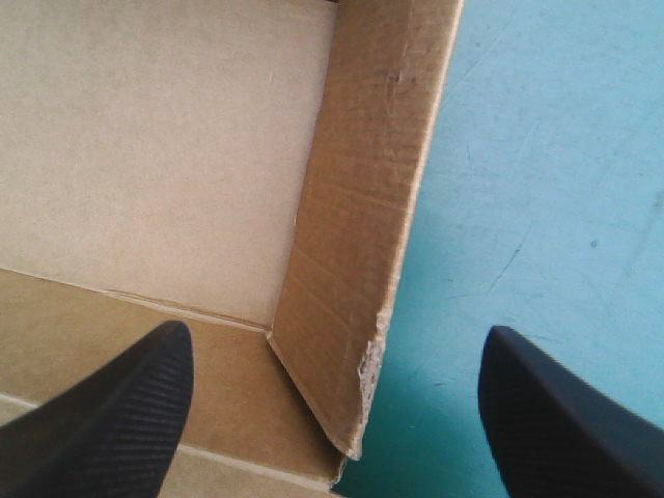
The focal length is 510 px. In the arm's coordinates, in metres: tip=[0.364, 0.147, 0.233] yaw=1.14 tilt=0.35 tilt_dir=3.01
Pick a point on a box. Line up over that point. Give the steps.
Box: pixel (213, 160)
Where the gripper would land: (362, 278)
Offset right in the image ≈ -0.079 m
Offset up in the image ≈ 0.060 m
Image right, in the arm's axes = (cos(yaw), sin(yaw)) = (cos(1.14), sin(1.14)) = (0.418, 0.909)
Image up, in the arm's axes = (-sin(yaw), cos(yaw)) = (-0.909, 0.418)
Move = offset right × image right + offset up × image up = -0.079 × (0.418, 0.909) + 0.060 × (-0.909, 0.418) = (-0.088, -0.047) m
New position = tip + move = (0.364, 0.147) + (-0.088, -0.047) = (0.276, 0.100) m
Length of the move = √((-0.088)² + (-0.047)²) = 0.100 m
Lined up already (within 0.02 m)? 0.100 ≥ 0.02, so no
